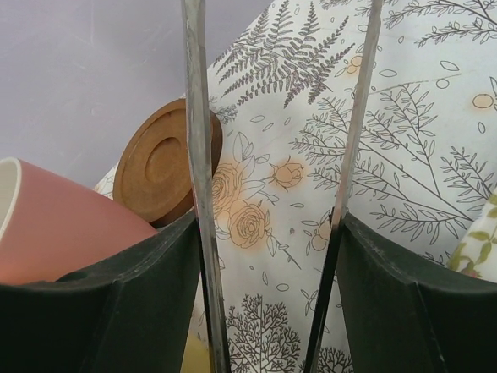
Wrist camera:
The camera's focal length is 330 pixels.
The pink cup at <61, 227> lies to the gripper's left.
